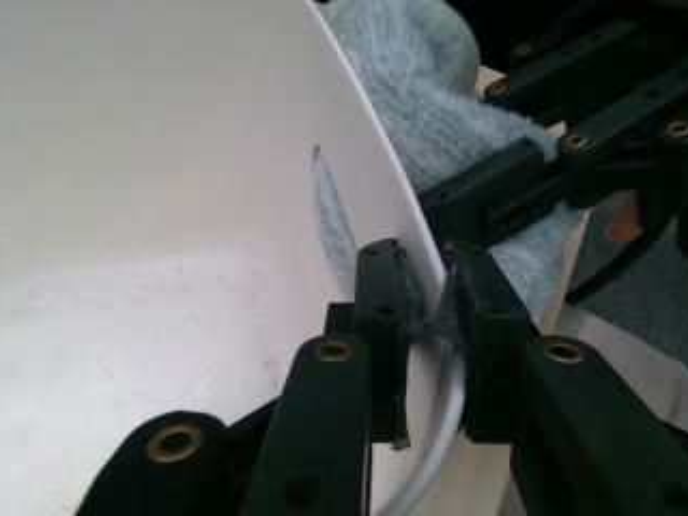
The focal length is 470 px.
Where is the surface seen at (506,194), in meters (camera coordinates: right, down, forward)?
(0.043, -0.017, 0.122)

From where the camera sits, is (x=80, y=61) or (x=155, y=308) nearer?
(x=80, y=61)

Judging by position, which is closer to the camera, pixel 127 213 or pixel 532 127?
pixel 532 127

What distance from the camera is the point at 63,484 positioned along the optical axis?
19.4 cm

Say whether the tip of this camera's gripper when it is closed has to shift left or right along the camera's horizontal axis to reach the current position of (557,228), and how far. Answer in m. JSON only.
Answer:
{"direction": "right", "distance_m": 0.043}

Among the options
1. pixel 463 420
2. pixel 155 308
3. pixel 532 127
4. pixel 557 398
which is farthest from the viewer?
pixel 155 308

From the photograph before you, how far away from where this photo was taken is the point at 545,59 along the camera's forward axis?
143 millimetres

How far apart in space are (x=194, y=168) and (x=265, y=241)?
5.0 cm

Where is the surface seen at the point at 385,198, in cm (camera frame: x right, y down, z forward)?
(1.1, -1.5, 11.5)

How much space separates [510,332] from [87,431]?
20.1 centimetres

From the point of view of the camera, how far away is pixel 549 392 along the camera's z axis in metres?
0.06

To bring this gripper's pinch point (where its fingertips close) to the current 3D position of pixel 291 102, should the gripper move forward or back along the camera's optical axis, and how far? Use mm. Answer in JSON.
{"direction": "forward", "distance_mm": 74}

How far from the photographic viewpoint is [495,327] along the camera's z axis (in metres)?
0.07

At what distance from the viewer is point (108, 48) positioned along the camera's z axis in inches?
8.05

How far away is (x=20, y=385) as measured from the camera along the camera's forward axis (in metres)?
0.22

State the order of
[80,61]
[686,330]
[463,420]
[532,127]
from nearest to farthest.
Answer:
[463,420], [532,127], [80,61], [686,330]

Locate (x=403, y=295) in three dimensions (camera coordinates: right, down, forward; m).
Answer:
(0.011, 0.007, 0.088)

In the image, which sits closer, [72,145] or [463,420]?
[463,420]

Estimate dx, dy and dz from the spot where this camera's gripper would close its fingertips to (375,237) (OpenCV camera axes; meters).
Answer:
(-0.010, -0.013, 0.019)

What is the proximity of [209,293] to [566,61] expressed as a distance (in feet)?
0.64

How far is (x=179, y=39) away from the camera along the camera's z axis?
20.3 centimetres

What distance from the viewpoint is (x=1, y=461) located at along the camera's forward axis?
0.20 meters

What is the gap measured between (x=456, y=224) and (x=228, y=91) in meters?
0.14

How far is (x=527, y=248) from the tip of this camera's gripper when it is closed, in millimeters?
40

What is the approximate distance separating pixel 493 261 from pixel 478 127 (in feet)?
0.16

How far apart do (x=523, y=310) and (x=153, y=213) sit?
0.712ft

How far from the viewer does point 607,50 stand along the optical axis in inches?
5.29
